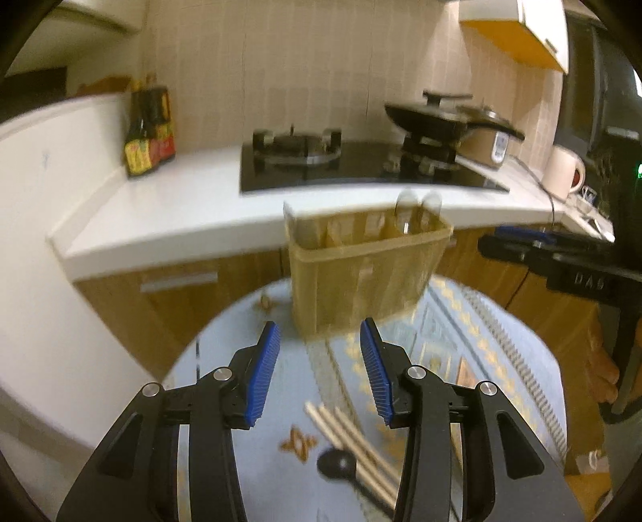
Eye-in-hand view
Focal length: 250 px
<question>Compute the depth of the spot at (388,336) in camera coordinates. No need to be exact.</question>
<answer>313 millimetres.</answer>
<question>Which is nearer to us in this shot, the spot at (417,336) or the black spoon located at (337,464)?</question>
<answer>The black spoon located at (337,464).</answer>
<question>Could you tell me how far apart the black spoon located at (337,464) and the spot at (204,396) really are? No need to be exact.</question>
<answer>210 millimetres.</answer>
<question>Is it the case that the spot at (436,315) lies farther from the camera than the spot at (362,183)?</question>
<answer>No.</answer>
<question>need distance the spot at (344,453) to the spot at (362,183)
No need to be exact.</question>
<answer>416 millimetres.</answer>
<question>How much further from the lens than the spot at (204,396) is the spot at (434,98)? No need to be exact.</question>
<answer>496 millimetres.</answer>
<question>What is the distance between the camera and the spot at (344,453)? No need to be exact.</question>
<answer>199 millimetres.</answer>
